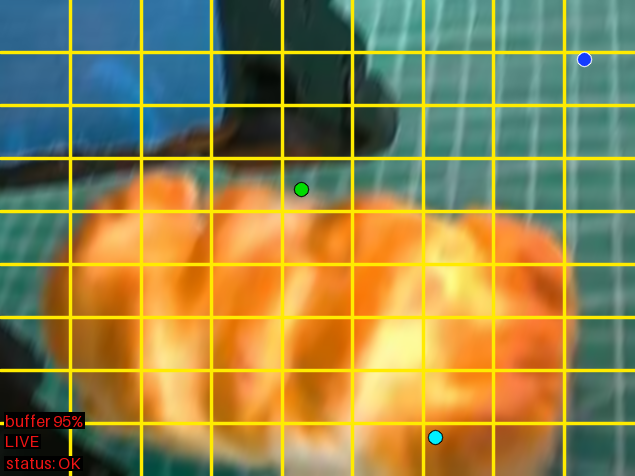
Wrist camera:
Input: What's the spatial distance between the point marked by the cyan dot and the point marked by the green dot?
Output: 10.4cm
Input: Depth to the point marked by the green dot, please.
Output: 21.8cm
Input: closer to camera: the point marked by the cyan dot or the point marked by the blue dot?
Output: the point marked by the cyan dot
